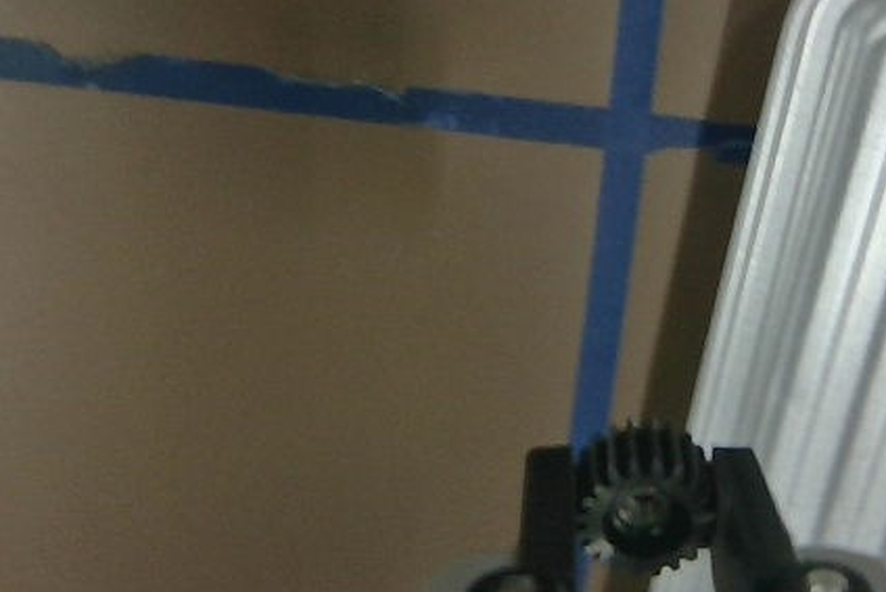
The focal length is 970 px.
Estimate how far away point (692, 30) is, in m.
0.22
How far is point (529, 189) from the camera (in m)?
0.23
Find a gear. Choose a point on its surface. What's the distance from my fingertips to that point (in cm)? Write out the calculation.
Where the fingertips would meet: pixel (644, 518), depth ≈ 16.0 cm
Gear: pixel (646, 490), depth ≈ 15.3 cm
Ahead = object depth - fingertip depth = 15.3 - 16.0 = -0.7 cm
Right of the fingertips ≈ 0.0 cm
Down from the fingertips ≈ -0.7 cm
Distance = √(ahead² + right² + down²) = √((-0.7)² + 0.0² + (-0.7)²) = 1.0 cm
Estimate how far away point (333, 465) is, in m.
0.26
